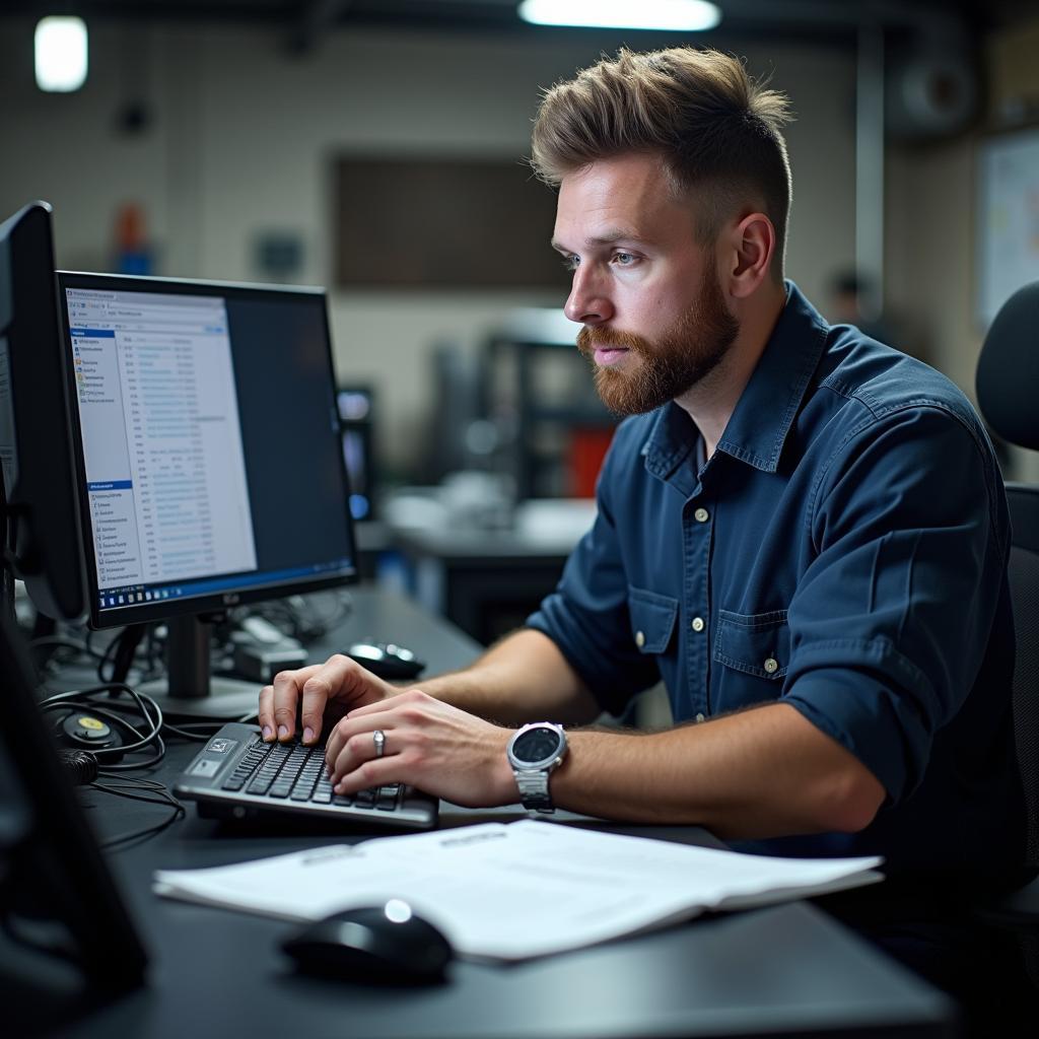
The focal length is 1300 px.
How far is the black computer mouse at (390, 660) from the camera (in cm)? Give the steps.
Edges: (348, 649), (422, 673)
Actual size: about 9.2 cm
Size in the image = sqrt((422 - 348)^2 + (673 - 649)^2) = 78 px
Depth = focal length * actual size / size in the image = 1300 * 9.2 / 78 = 153.3 cm
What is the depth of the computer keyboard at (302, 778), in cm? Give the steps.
Edges: (176, 785), (438, 803)
Actual size: about 19.8 cm
Size in the image = sqrt((438 - 176)^2 + (803 - 785)^2) = 263 px
Depth = focal length * actual size / size in the image = 1300 * 19.8 / 263 = 97.9 cm
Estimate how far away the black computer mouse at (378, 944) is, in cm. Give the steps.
Edges: (280, 944), (451, 944)
Actual size: about 8.7 cm
Size in the image = 451 - 280 = 171 px
Depth = focal length * actual size / size in the image = 1300 * 8.7 / 171 = 66.1 cm
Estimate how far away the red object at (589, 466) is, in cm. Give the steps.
Edges: (593, 427), (573, 498)
Actual size: about 22.6 cm
Size in the image = sqrt((593 - 573)^2 + (498 - 427)^2) = 74 px
Depth = focal length * actual size / size in the image = 1300 * 22.6 / 74 = 397.0 cm
